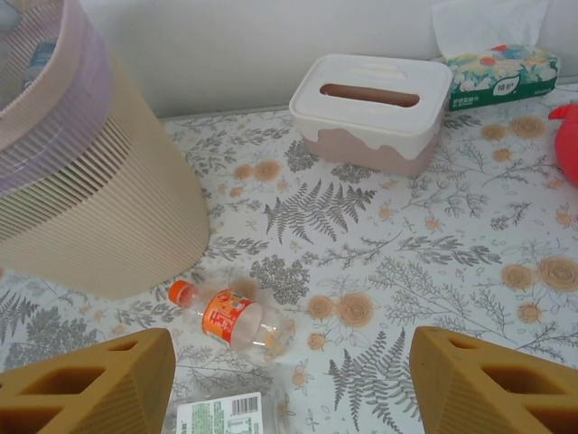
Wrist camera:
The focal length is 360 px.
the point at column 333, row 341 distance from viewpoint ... 15.7 in.
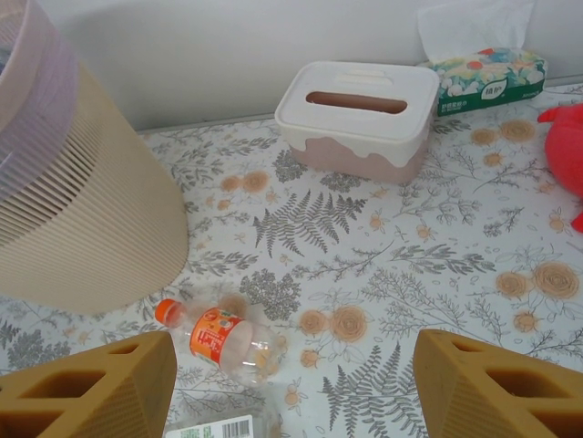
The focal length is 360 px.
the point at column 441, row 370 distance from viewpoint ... 3.1 in.
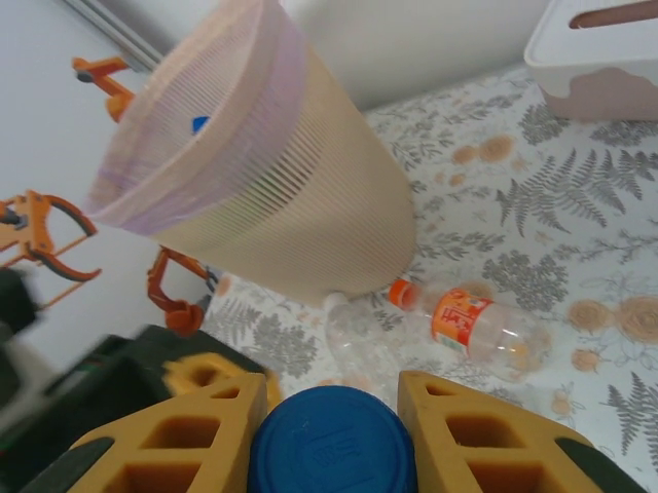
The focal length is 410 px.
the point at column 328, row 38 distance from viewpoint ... 25.5 in.
